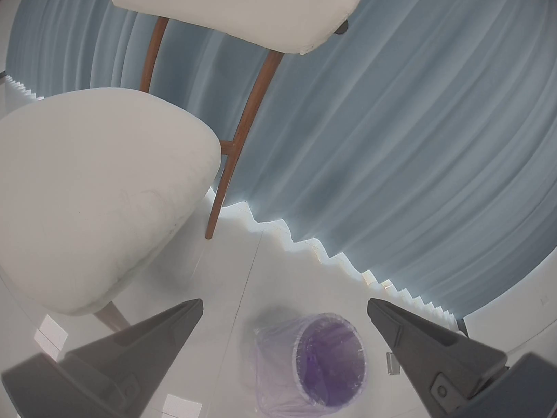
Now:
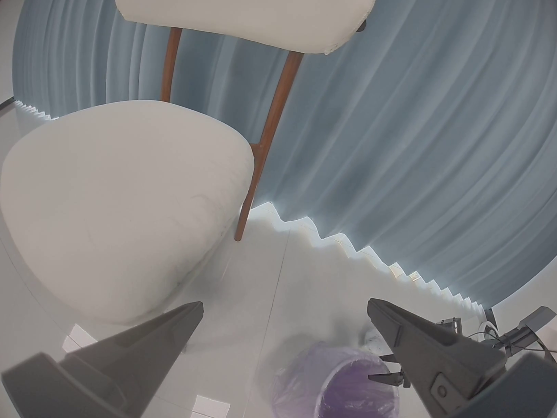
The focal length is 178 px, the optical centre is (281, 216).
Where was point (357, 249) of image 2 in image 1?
[330, 255]
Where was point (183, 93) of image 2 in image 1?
[164, 84]
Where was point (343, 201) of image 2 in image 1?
[318, 206]
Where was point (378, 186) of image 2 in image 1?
[354, 194]
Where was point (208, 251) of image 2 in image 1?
[154, 249]
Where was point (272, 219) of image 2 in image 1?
[245, 219]
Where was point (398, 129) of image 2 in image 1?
[377, 138]
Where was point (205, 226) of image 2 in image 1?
[152, 223]
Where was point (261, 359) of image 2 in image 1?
[225, 361]
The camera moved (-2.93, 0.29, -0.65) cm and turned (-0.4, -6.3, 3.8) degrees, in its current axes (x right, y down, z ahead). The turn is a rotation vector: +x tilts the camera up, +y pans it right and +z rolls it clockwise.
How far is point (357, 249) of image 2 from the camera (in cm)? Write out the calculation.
Same point in image 1: (330, 255)
Lens distortion: small
Corrected for the turn = (330, 255) rotated by (0.4, 6.3, -3.8) degrees = (354, 251)
Disparity in x = 354 - 357 = -3 px, too small to triangulate
Estimated depth ≈ 84.9 cm
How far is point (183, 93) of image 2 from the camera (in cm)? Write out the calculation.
Same point in image 1: (164, 84)
Lens distortion: too large to triangulate
Estimated depth ≈ 48.1 cm
